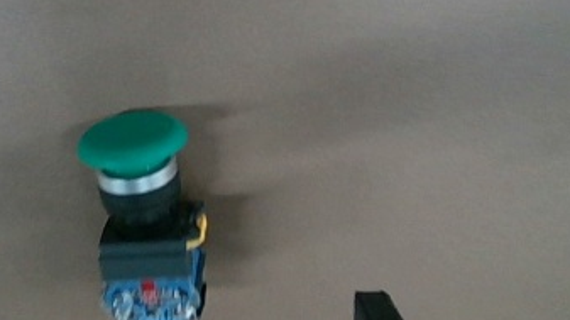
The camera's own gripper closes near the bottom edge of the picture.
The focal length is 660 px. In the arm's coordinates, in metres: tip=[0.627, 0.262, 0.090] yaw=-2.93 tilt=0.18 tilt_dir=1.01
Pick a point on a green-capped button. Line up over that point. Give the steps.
Green-capped button: pixel (127, 148)
Going straight down, the gripper lands at: (204, 165)
Error right in the image ≈ -0.023 m
Error up in the image ≈ 0.017 m
Image right, in the arm's axes = (cos(yaw), sin(yaw)) = (cos(-2.93), sin(-2.93)) = (-0.978, -0.210)
Image up, in the arm's axes = (-sin(yaw), cos(yaw)) = (0.210, -0.978)
Move = error right · image right + error up · image up = -0.023 · (-0.978, -0.210) + 0.017 · (0.210, -0.978) = (0.026, -0.012) m
Target = tip + move = (0.627, 0.262) + (0.026, -0.012) = (0.653, 0.250) m
Length of the move = √(0.026² + (-0.012)²) = 0.029 m
Lined up before the move (within 0.02 m)? 0.029 ≥ 0.02, so no
